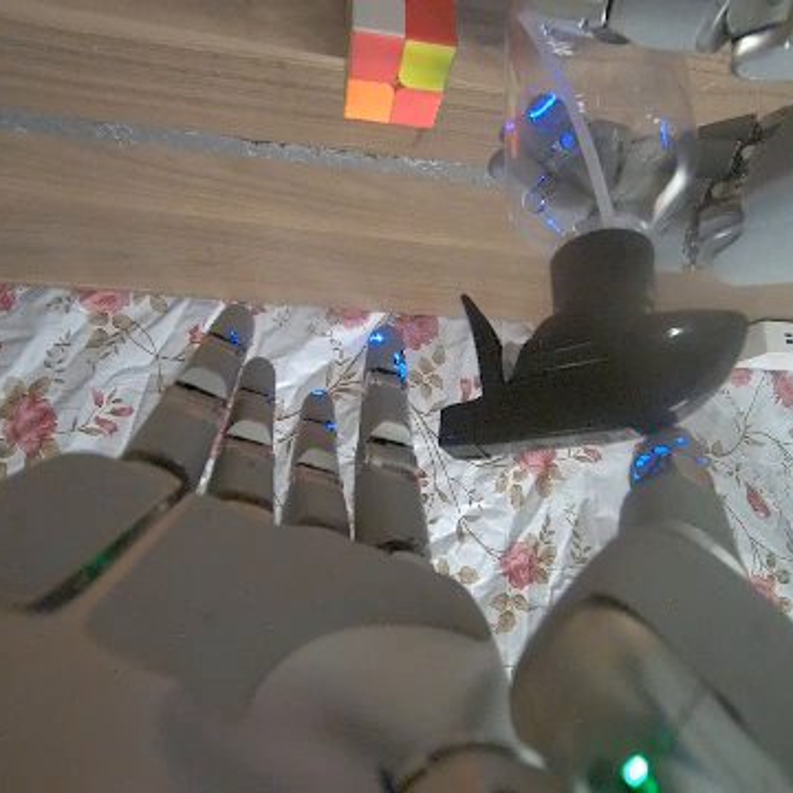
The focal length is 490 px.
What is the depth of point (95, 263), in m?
0.503
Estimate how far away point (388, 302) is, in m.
0.604
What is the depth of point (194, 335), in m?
0.584
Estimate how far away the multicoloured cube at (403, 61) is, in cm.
23.3
